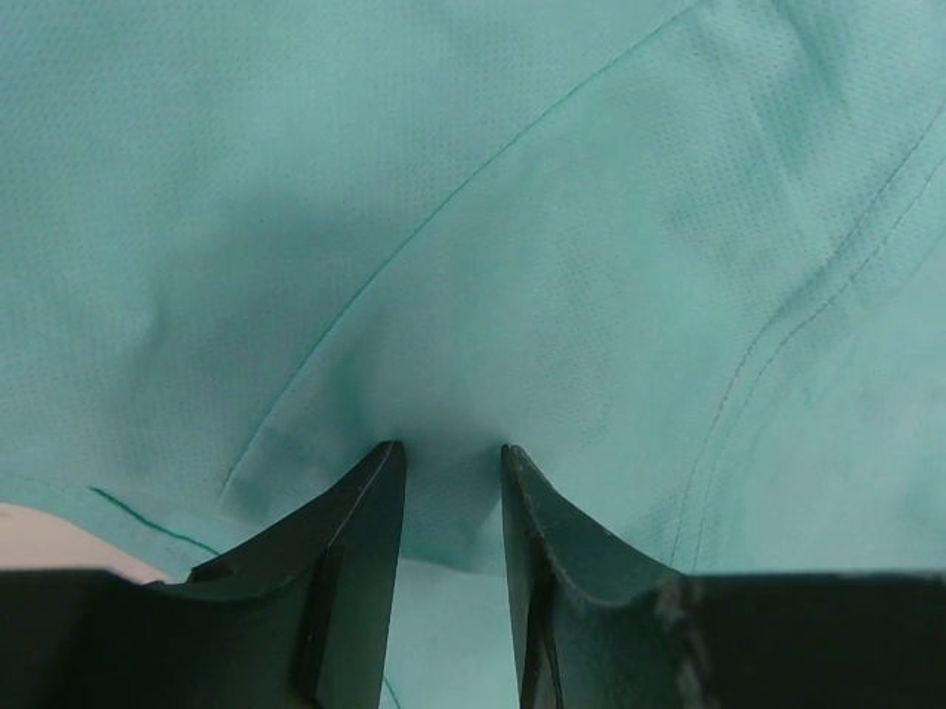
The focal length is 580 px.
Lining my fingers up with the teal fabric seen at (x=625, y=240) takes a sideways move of 4.4 cm to the right.
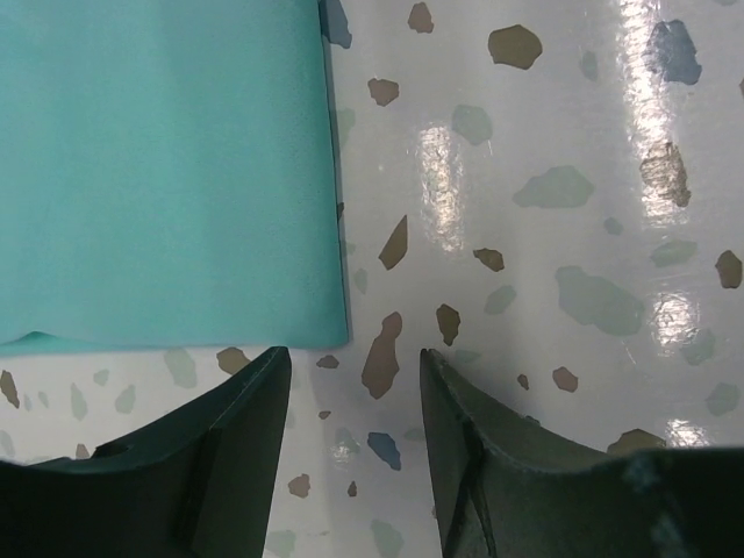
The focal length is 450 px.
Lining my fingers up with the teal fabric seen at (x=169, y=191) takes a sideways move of 7.0 cm to the left.
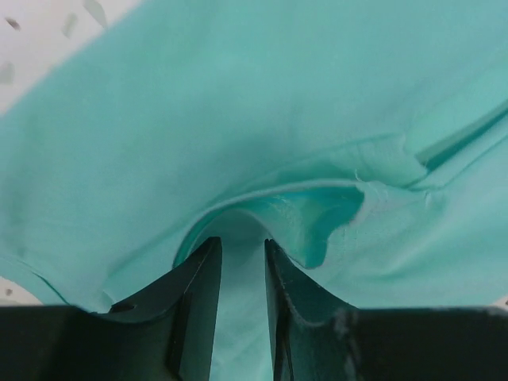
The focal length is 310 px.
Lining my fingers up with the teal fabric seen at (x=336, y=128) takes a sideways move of 4.7 cm to the right.
